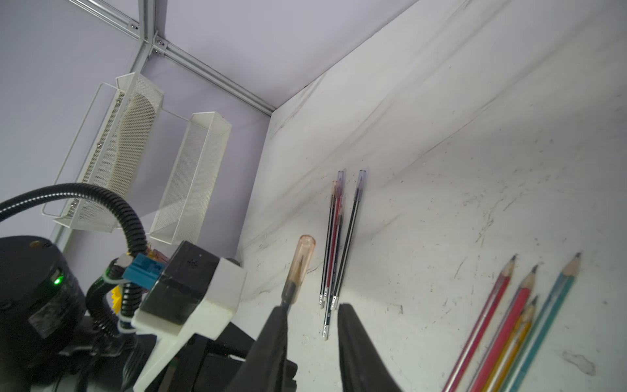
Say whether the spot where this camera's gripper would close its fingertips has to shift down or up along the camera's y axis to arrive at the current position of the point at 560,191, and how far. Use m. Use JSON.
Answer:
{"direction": "up", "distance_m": 0.050}

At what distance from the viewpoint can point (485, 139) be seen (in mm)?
227

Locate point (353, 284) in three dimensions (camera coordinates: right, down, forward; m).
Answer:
(0.061, 0.120, 0.304)

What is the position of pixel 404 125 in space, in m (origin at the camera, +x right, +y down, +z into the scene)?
(0.135, -0.087, 0.313)

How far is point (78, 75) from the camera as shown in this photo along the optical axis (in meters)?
0.54

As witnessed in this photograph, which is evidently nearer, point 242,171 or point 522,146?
point 522,146

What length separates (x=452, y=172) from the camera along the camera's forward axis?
0.797ft

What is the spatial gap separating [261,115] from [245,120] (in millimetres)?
71

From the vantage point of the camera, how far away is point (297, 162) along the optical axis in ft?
1.78

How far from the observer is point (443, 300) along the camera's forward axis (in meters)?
0.22

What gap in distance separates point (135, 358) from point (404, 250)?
265 millimetres

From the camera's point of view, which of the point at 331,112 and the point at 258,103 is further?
the point at 258,103

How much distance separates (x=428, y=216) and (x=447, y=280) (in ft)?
0.21

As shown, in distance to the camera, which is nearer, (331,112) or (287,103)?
(331,112)

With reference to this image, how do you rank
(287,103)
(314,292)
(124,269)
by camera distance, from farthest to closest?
1. (287,103)
2. (314,292)
3. (124,269)

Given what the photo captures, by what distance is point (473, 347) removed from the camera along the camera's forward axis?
0.19m

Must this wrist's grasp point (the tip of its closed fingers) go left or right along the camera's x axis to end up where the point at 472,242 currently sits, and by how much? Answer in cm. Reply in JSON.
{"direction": "right", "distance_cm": 15.5}

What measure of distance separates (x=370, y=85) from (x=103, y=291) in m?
0.43

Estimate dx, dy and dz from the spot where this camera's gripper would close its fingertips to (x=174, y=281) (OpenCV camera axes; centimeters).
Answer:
(-7.2, -0.6, 2.2)

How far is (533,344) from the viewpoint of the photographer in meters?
0.16

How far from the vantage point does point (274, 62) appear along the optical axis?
2.059 ft

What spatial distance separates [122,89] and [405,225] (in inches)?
28.65

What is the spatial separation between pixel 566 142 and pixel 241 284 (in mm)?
273

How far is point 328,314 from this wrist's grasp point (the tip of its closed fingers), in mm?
256

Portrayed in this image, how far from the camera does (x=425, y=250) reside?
0.24 metres

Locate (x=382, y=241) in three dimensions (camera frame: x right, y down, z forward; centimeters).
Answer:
(9.6, 6.1, 28.8)

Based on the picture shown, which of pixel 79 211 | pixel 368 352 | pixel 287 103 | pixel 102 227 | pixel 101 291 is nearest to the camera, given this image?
pixel 368 352
